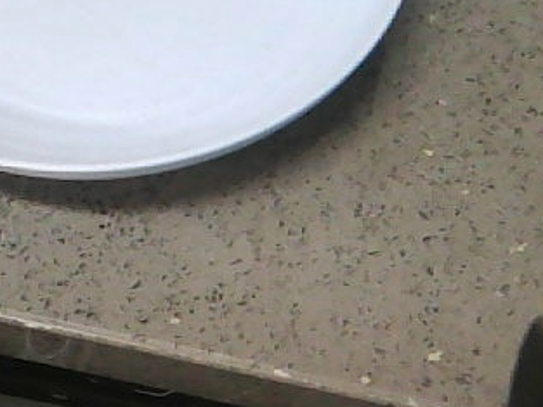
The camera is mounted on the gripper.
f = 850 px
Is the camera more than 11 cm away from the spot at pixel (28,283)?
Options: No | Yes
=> Yes
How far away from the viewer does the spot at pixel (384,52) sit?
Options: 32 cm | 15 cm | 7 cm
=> 32 cm
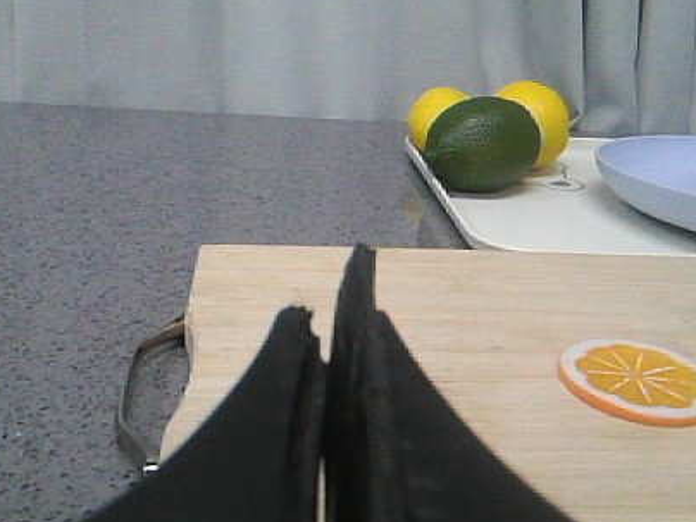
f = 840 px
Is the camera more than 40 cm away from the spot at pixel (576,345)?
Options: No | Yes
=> No
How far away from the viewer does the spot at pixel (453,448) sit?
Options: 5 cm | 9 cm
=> 9 cm
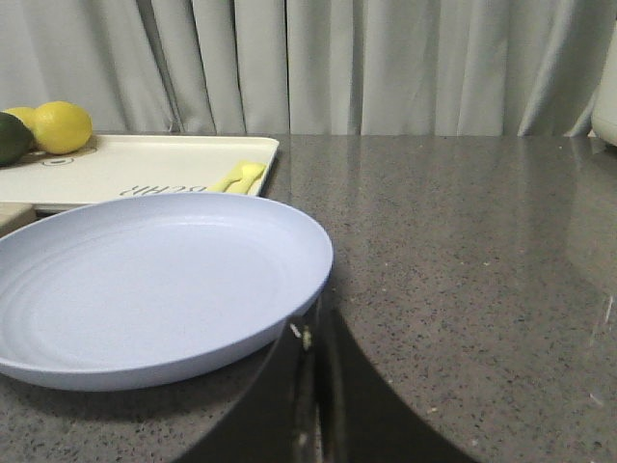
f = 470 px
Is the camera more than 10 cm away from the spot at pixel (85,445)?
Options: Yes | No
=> Yes
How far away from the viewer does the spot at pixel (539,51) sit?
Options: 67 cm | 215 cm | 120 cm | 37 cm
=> 67 cm
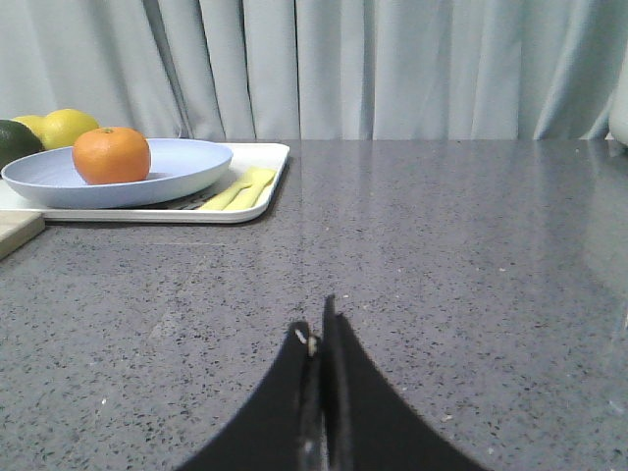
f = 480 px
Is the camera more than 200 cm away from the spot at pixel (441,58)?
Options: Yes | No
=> No
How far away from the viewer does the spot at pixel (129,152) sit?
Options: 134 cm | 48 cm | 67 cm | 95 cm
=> 48 cm
